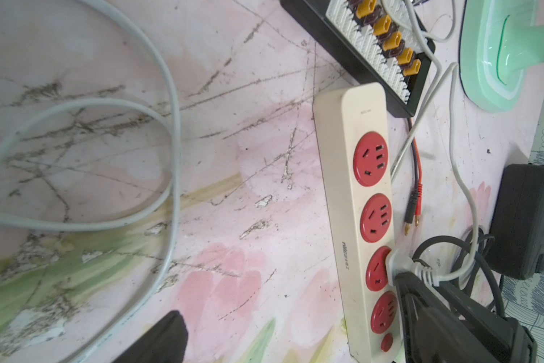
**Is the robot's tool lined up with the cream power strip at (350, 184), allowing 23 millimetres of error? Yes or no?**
no

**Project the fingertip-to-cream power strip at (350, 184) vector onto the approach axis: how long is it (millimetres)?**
92 millimetres or so.

